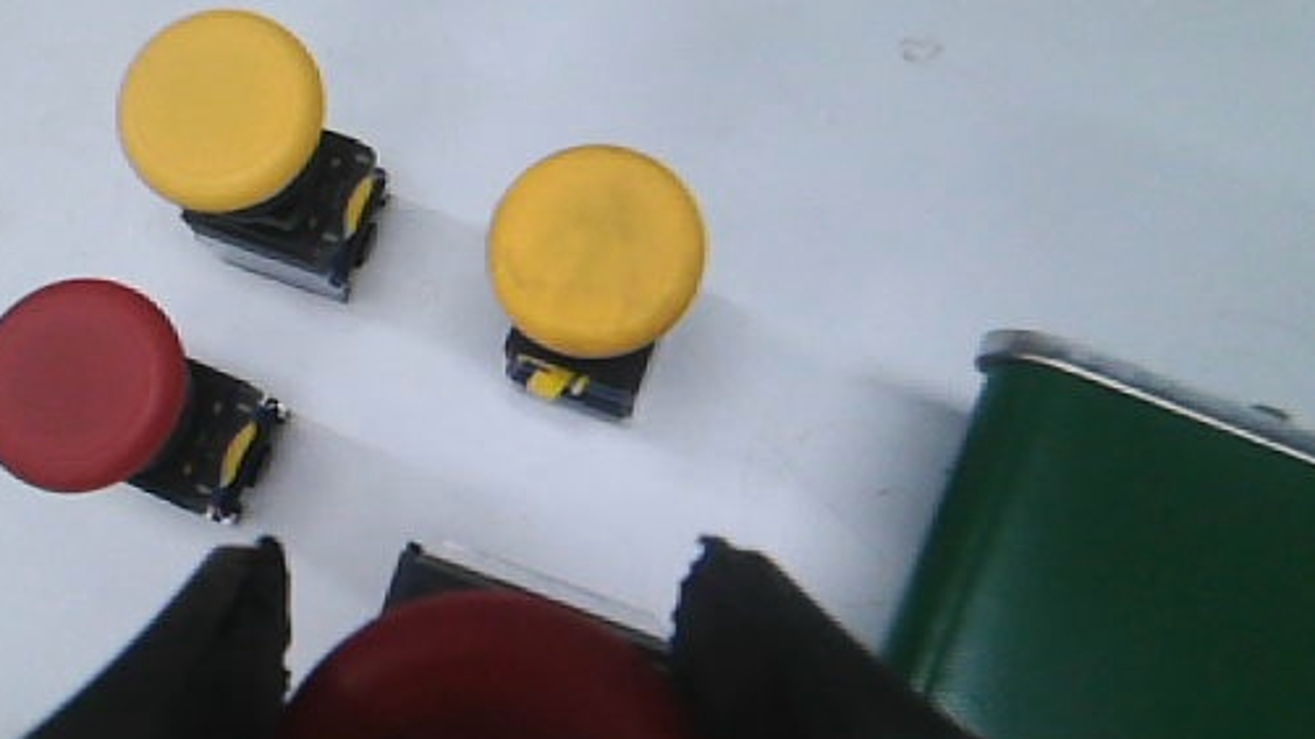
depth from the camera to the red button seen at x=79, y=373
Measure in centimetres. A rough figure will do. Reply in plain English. The red button seen at x=79, y=373 is at a depth of 23 centimetres.
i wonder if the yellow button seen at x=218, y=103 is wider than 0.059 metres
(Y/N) N
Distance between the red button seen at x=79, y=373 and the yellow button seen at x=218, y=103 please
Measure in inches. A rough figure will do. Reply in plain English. The red button seen at x=79, y=373 and the yellow button seen at x=218, y=103 are 2 inches apart.
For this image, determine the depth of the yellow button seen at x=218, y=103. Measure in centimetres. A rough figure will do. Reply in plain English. From the viewpoint of this photo, the yellow button seen at x=218, y=103 is 24 centimetres away.
